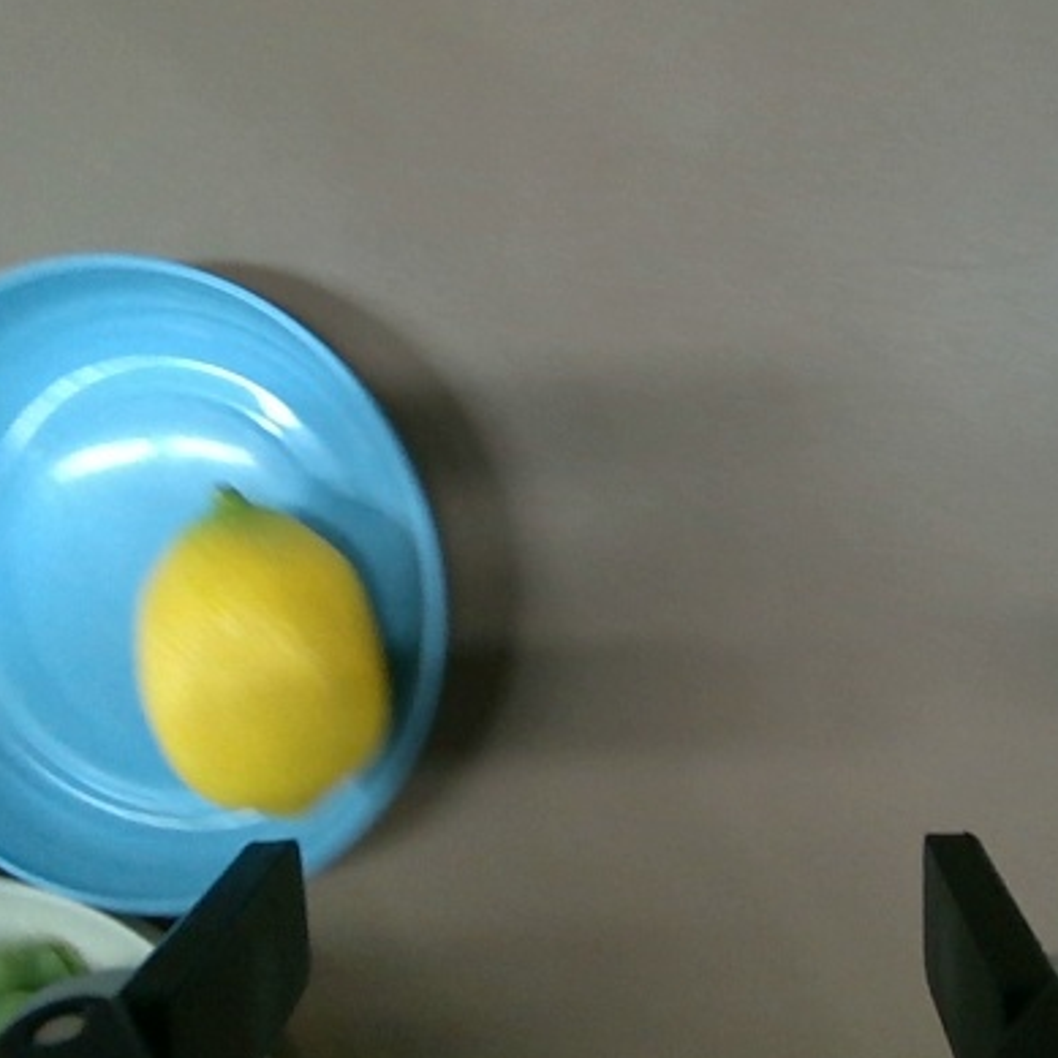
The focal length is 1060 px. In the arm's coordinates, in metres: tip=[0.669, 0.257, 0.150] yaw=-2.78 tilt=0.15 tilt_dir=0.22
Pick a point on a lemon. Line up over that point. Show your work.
Lemon: at (259, 645)
Where the gripper would land: (719, 618)
Offset right in the picture ≈ -0.118 m
Offset up in the picture ≈ 0.002 m
Picture right, in the arm's axes = (cos(yaw), sin(yaw)) = (cos(-2.78), sin(-2.78)) = (-0.935, -0.354)
Picture up, in the arm's axes = (-sin(yaw), cos(yaw)) = (0.354, -0.935)
Move = offset right × picture right + offset up × picture up = -0.118 × (-0.935, -0.354) + 0.002 × (0.354, -0.935) = (0.111, 0.040) m
Target = tip + move = (0.669, 0.257) + (0.111, 0.040) = (0.780, 0.297) m
Distance to move = √(0.111² + 0.040²) = 0.118 m
Lined up before moving (within 0.02 m)? 0.118 ≥ 0.02, so no
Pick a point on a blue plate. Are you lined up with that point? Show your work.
Blue plate: at (42, 433)
Where the gripper would land: (719, 618)
Offset right in the picture ≈ -0.211 m
Offset up in the picture ≈ 0.056 m
Picture right, in the arm's axes = (cos(yaw), sin(yaw)) = (cos(-2.78), sin(-2.78)) = (-0.935, -0.354)
Picture up, in the arm's axes = (-sin(yaw), cos(yaw)) = (0.354, -0.935)
Move = offset right × picture right + offset up × picture up = -0.211 × (-0.935, -0.354) + 0.056 × (0.354, -0.935) = (0.217, 0.022) m
Target = tip + move = (0.669, 0.257) + (0.217, 0.022) = (0.886, 0.279) m
Distance to move = √(0.217² + 0.022²) = 0.218 m
Lined up (within 0.02 m)? 0.218 ≥ 0.02, so no
